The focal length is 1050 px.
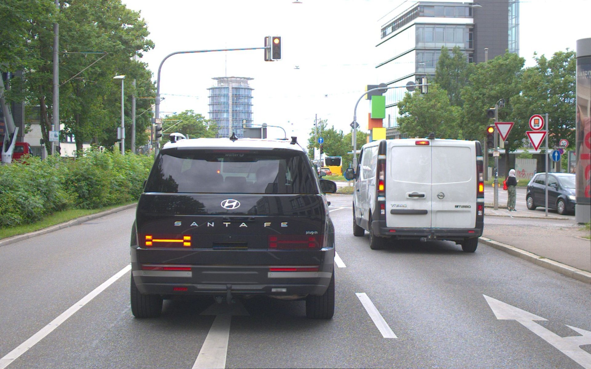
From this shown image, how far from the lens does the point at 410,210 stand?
17.3m

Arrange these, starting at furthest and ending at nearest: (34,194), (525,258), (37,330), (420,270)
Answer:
(34,194)
(525,258)
(420,270)
(37,330)

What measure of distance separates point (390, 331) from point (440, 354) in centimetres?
118

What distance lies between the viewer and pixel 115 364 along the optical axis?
7.87 metres

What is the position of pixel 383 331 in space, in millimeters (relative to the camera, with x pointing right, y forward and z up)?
(804, 9480, -1348)

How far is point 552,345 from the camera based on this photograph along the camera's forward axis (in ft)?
28.8

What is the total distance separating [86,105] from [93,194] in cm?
2897

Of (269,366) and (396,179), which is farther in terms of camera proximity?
(396,179)

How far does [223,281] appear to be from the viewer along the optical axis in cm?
884

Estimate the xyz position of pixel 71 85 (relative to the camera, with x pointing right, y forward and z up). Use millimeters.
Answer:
(-12272, 58214, 5241)

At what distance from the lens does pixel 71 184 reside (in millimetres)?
30328

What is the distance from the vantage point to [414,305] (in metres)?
11.3

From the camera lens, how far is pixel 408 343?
884 centimetres

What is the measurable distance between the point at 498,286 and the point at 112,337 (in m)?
5.80

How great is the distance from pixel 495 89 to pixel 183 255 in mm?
72199

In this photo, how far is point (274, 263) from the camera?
867cm

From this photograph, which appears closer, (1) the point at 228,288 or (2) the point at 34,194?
(1) the point at 228,288

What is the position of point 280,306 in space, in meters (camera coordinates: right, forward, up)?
(-0.11, 9.10, -1.08)

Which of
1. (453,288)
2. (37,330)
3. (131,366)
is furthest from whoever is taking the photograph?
(453,288)

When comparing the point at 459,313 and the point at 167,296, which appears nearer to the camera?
the point at 167,296

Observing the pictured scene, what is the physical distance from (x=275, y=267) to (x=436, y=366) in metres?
1.67

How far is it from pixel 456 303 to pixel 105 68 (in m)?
49.4

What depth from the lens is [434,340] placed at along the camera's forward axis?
29.6 ft
